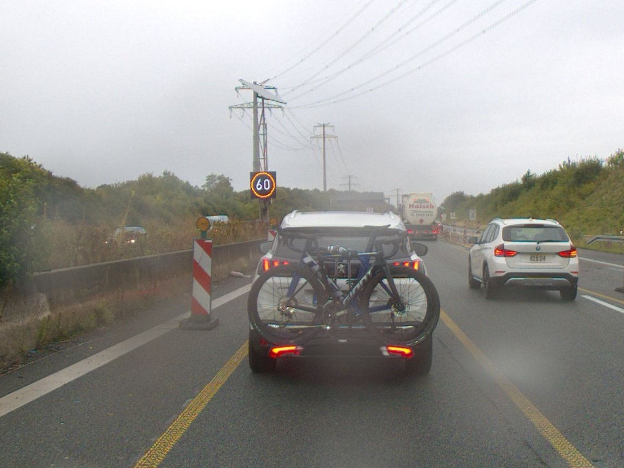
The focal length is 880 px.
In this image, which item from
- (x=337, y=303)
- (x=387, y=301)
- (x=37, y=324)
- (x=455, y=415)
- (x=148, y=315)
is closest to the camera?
(x=455, y=415)

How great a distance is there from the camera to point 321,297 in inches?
319

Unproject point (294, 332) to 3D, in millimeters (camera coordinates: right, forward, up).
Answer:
(-148, 7553, -801)

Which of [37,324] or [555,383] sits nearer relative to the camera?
[555,383]

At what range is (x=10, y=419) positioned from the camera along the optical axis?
6895 millimetres

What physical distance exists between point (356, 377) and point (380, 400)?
0.34 meters

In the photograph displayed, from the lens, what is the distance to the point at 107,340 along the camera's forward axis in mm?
11181

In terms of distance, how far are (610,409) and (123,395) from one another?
13.4 feet

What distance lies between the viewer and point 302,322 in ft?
25.6

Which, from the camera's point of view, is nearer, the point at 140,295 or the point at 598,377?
the point at 598,377

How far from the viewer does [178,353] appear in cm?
998

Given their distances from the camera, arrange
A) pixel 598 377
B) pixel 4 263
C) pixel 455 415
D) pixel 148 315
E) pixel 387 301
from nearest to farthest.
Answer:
pixel 455 415 → pixel 387 301 → pixel 598 377 → pixel 4 263 → pixel 148 315

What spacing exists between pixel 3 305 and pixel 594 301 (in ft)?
36.4

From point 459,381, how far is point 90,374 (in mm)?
3546

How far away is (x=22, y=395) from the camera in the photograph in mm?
7707

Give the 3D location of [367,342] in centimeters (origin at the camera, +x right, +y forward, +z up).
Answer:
(47, 736, -86)

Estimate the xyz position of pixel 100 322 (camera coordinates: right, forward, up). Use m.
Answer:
(-2.89, 12.25, -1.16)

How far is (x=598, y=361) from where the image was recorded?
31.1ft

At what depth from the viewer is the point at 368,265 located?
7.70 m

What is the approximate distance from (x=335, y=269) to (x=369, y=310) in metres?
0.72

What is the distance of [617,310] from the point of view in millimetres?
14913

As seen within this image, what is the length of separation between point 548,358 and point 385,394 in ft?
9.91

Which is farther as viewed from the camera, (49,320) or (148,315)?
(148,315)
